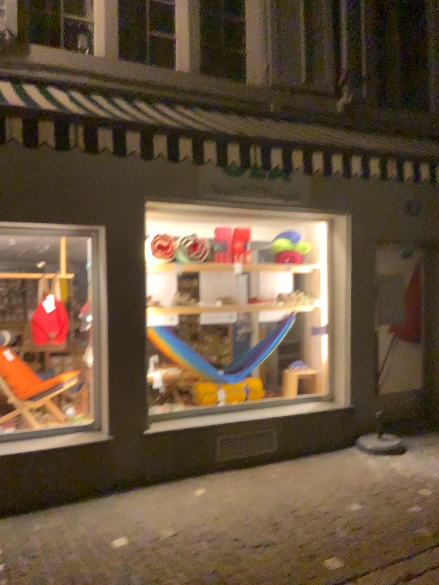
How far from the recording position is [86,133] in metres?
3.10

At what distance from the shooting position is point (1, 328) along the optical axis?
4441mm

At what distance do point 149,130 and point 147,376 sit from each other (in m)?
2.16

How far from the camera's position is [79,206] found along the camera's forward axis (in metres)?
4.43

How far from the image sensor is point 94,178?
4446 millimetres

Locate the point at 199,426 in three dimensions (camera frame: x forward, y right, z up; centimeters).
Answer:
(481, -18, -120)

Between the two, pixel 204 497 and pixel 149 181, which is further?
pixel 149 181

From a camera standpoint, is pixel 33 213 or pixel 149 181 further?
pixel 149 181

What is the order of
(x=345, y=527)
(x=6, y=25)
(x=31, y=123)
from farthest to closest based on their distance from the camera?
(x=6, y=25) > (x=345, y=527) > (x=31, y=123)

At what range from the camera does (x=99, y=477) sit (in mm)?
4426

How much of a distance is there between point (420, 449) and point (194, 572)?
2.64 meters

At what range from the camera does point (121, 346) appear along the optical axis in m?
4.73

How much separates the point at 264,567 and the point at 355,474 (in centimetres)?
157

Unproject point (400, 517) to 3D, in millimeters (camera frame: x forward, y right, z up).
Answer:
(3881, 1299, -1615)

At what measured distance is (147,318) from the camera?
462 centimetres

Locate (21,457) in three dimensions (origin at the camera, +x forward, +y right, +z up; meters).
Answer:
(4.13, -1.52, -1.26)

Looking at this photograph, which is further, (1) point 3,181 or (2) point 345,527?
(1) point 3,181

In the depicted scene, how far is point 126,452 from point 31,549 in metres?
1.16

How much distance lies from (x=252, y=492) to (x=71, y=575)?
63.8 inches

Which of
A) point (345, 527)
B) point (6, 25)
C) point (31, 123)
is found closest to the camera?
point (31, 123)

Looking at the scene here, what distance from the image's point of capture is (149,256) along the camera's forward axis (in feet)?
15.1

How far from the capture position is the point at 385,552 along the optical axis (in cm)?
343

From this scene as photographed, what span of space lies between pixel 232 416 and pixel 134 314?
131cm
